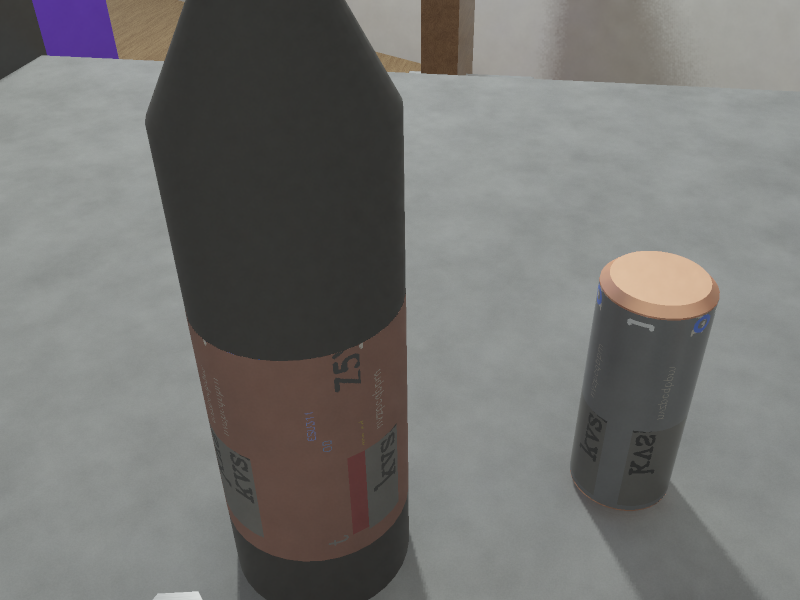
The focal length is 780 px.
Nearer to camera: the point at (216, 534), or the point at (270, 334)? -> The point at (270, 334)
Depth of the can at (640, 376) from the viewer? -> About 35.9 cm
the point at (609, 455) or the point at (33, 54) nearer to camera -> The point at (609, 455)
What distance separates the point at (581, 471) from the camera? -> About 41.6 cm
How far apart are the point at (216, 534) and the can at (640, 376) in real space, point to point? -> About 22.9 cm
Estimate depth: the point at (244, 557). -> About 37.1 cm
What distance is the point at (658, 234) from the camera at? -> About 64.7 cm
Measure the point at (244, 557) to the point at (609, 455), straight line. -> About 18.5 cm
